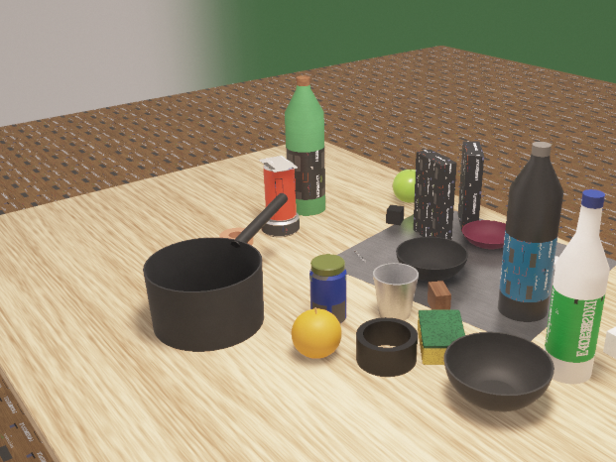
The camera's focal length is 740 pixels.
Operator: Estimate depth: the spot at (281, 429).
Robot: 104 cm
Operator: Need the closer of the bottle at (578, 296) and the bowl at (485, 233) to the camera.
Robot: the bottle
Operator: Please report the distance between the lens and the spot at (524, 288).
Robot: 125 cm
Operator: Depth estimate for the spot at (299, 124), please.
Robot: 161 cm
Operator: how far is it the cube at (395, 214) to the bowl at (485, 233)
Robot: 20 cm
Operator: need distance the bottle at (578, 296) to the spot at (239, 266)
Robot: 60 cm
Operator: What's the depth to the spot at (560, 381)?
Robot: 112 cm
